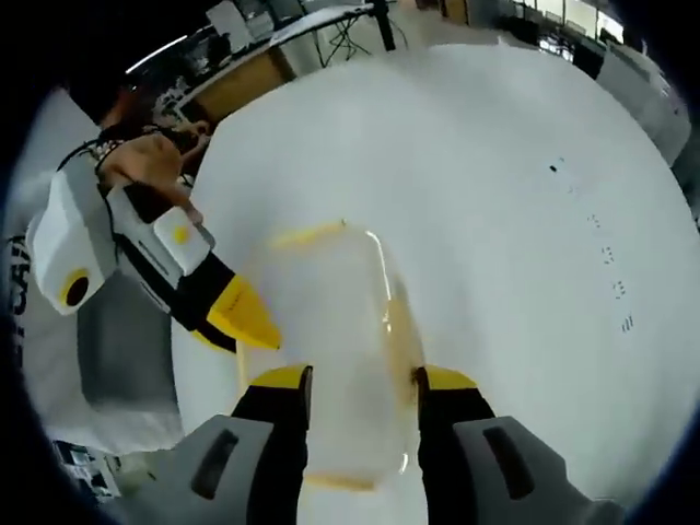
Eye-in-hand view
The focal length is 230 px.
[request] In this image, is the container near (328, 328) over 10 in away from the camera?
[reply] no
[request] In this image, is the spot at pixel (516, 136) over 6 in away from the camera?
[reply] yes
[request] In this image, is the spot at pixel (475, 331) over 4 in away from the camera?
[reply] yes
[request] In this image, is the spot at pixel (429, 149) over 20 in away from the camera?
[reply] no
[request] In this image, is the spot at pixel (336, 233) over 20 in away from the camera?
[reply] no
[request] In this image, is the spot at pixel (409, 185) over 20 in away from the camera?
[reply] no
